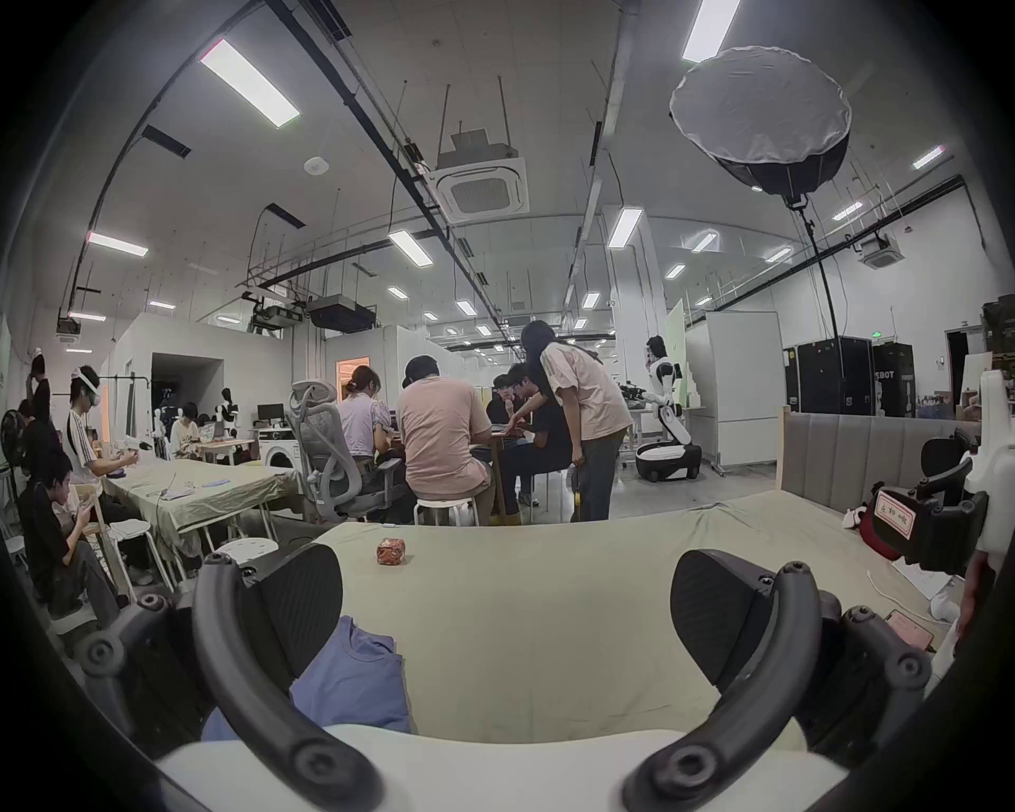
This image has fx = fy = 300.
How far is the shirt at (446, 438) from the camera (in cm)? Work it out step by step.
True size ≈ 62.2 cm
Edges: (437, 377), (455, 495)
Apparent size = √((455 − 437)² + (495 − 377)²) = 119 px
Depth = focal length × true size ÷ apparent size = 300 × 62.2 ÷ 119 = 156.8 cm
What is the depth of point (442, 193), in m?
2.783
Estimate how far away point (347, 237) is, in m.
4.255
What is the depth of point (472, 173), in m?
2.494
